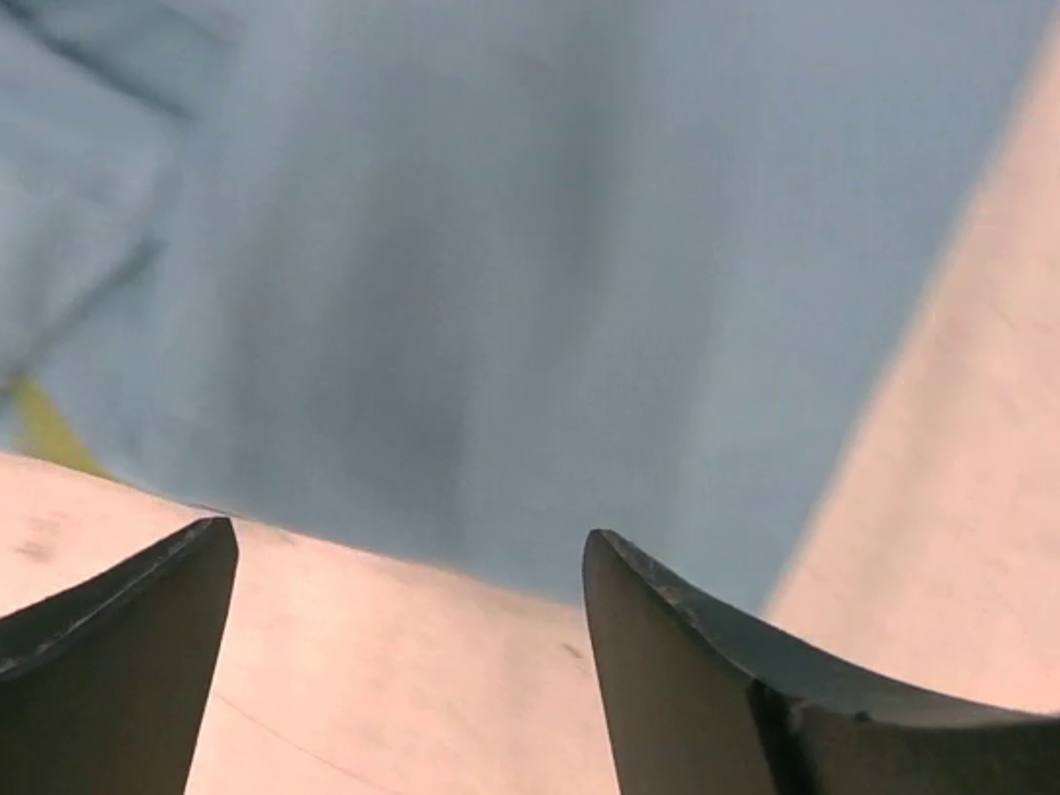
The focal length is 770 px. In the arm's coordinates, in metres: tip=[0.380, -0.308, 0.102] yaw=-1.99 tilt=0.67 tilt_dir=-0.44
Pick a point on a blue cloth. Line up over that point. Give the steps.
Blue cloth: pixel (459, 272)
Going straight down, the gripper lands at: (412, 449)
Error right in the image ≈ 0.014 m
Error up in the image ≈ 0.053 m
Image right, in the arm's axes = (cos(yaw), sin(yaw)) = (cos(-1.99), sin(-1.99)) = (-0.407, -0.913)
Image up, in the arm's axes = (-sin(yaw), cos(yaw)) = (0.913, -0.407)
Move = error right · image right + error up · image up = 0.014 · (-0.407, -0.913) + 0.053 · (0.913, -0.407) = (0.043, -0.034) m
New position = tip + move = (0.380, -0.308) + (0.043, -0.034) = (0.423, -0.342) m
Length of the move = √(0.043² + (-0.034)²) = 0.055 m
Lined up before the move (within 0.02 m)? 0.055 ≥ 0.02, so no
